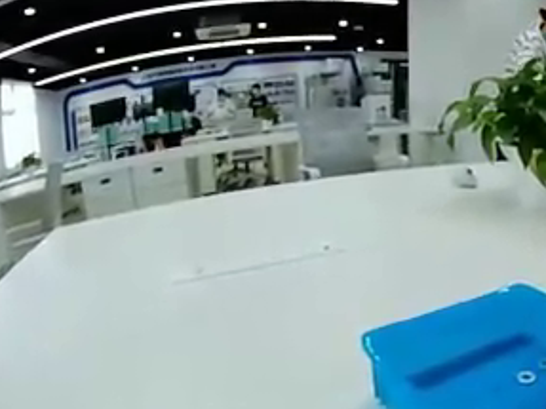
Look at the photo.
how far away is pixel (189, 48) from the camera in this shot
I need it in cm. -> 522.4 cm
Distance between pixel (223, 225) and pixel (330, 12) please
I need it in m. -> 4.845 m
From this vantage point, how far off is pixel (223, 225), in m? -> 0.814 m
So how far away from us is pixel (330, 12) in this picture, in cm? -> 486.4 cm
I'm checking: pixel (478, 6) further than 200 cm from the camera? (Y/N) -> Y
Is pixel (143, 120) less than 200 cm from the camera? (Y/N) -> N
